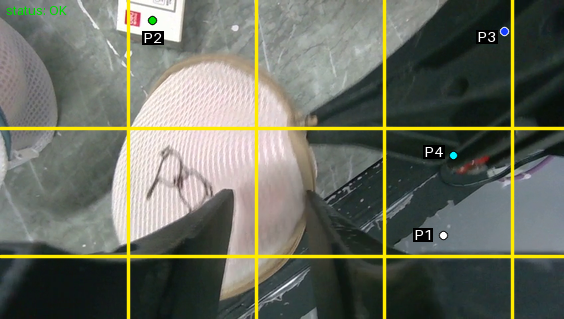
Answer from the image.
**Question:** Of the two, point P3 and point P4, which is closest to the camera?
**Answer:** point P3

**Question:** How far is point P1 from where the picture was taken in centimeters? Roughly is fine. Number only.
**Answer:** 41

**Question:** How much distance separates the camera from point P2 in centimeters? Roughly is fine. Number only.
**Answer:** 26

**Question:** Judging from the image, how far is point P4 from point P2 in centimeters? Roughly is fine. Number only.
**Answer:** 27

